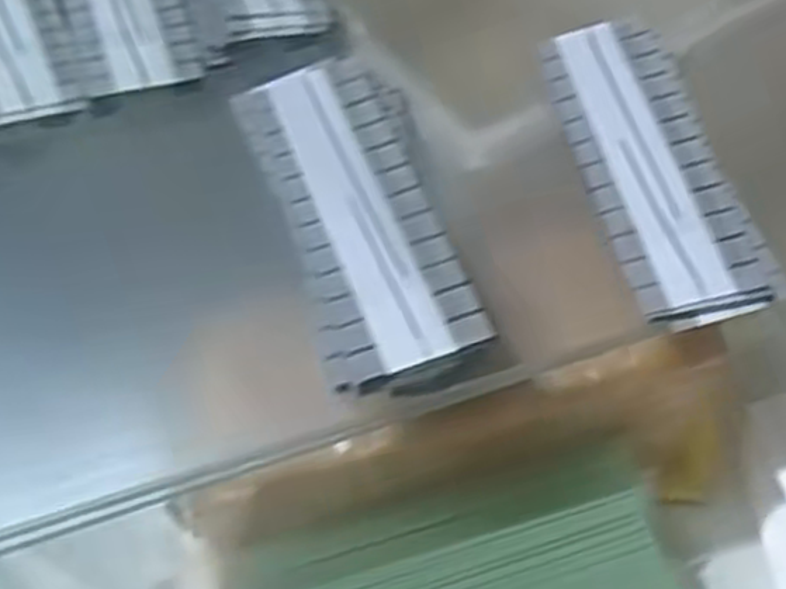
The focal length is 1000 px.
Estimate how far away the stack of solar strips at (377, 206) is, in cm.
30.5
